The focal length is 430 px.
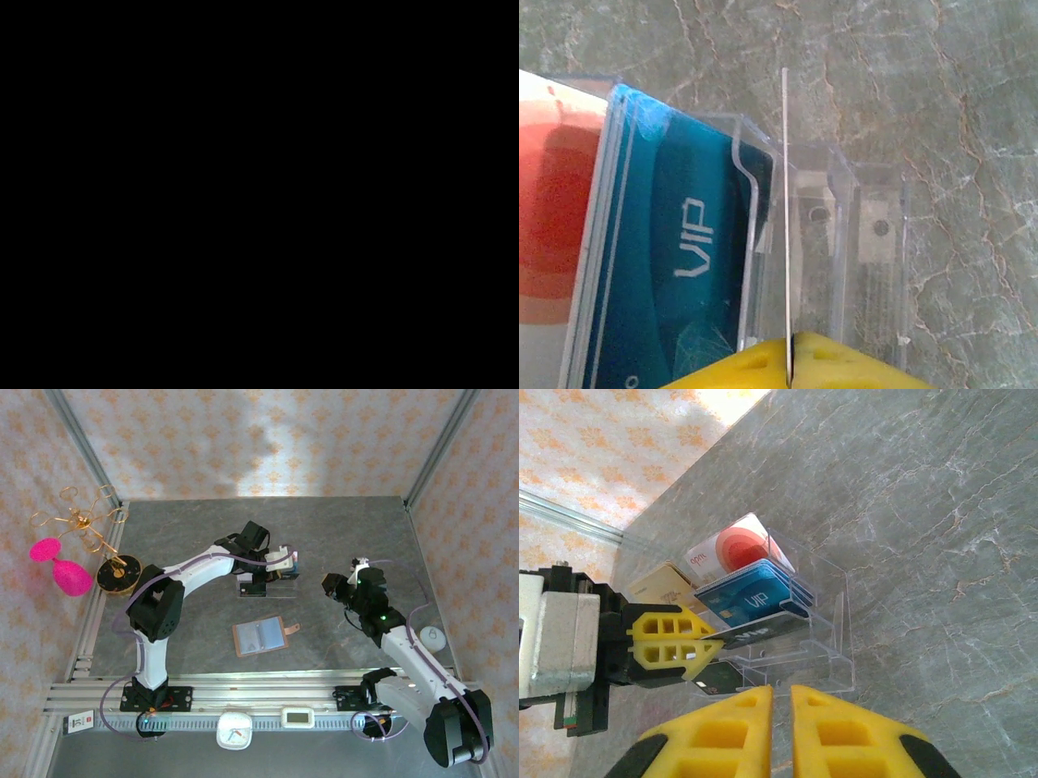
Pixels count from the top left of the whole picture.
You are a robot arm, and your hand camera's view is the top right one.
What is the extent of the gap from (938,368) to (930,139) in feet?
0.309

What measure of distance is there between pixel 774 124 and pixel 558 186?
0.112 m

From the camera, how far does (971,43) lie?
0.190 m

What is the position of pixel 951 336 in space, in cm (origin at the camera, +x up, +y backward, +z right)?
(-5.6, -16.6, 6.8)

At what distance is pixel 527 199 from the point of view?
0.320 feet

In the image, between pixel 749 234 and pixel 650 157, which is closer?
pixel 650 157

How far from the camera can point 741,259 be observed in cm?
12.9

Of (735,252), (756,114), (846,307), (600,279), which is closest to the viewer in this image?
(600,279)

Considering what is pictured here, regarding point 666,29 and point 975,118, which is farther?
point 666,29

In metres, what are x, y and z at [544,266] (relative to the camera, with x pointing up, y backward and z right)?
(-0.016, -0.099, -0.053)

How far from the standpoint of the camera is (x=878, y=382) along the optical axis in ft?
0.228

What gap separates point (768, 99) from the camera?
201 millimetres

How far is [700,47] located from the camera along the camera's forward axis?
21.3 cm

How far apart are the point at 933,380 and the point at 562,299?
0.136 meters

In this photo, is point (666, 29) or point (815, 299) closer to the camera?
point (815, 299)

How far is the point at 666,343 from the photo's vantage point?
0.104 meters

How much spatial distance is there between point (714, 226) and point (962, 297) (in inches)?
4.26

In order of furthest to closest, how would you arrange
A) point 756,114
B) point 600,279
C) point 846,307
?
point 756,114
point 846,307
point 600,279

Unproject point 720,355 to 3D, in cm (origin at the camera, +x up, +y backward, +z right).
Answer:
(-4.4, -11.8, -1.6)

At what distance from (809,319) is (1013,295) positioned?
8.1 cm

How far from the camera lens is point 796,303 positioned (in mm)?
176

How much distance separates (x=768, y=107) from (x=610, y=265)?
0.125 metres

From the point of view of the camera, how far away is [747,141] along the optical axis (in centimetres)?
12.9
